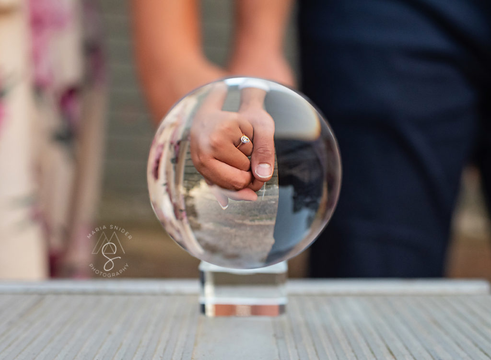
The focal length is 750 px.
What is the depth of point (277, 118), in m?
0.289
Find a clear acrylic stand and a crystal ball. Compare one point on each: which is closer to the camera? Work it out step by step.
Clear acrylic stand: at (243, 291), depth ≈ 36.2 cm
Crystal ball: at (225, 176), depth ≈ 28.2 cm
Compare the depths: 28.2 < 36.2
Answer: crystal ball
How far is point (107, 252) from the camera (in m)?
0.361
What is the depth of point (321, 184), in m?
0.304
